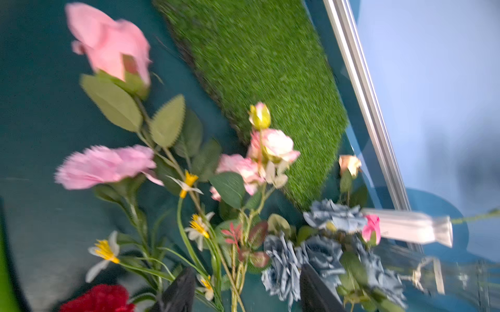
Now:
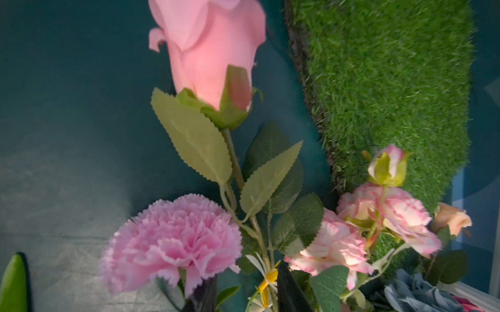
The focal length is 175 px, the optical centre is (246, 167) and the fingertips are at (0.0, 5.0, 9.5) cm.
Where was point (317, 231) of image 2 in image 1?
[218, 159]
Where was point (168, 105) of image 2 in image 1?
[90, 82]
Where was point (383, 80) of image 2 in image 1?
[256, 70]
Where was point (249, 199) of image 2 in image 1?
[158, 134]
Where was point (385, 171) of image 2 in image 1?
[256, 117]
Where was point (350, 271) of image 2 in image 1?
[245, 179]
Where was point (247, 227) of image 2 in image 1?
[163, 157]
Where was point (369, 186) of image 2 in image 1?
[255, 132]
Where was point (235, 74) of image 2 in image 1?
[128, 59]
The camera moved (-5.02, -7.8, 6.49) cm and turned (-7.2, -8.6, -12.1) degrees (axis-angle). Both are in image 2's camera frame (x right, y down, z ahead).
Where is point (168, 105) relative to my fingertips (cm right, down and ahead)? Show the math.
Match in image 1: (90, 82)
Lens distortion: small, but non-square pixels can throw off triangulation
Depth ≈ 8.8 cm
Right of the camera ≈ -3.9 cm
Down from the camera ≈ -2.9 cm
From the fingertips = (right, down, depth) - fingertips = (-3.9, -2.9, 8.8) - (0.0, 5.0, 9.5) = (-3.9, -7.9, -0.7) cm
Between the fingers? no
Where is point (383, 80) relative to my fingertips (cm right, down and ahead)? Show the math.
Match in image 1: (256, 70)
Lens distortion: small
Corrected for the turn = (256, 70) rotated by (7.2, 8.6, 12.1) degrees = (310, 43)
Shift in x = 310 - 383 = -73 px
Pixels from centre = 310 - 246 = 64 px
Depth = (focal length * move right - pixels from centre * move ahead) / shift = (175 * (-5.02) - 64 * 6.49) / (-73) = (-878.5 - 415.36) / (-73) = -1293.86 / (-73) = 17.7 cm
Right of the camera ≈ 13.8 cm
Down from the camera ≈ -8.3 cm
From the fingertips = (right, down, depth) - fingertips = (13.8, -8.3, 17.7) - (0.0, 5.0, 9.5) = (13.8, -13.3, 8.2) cm
Between the fingers? no
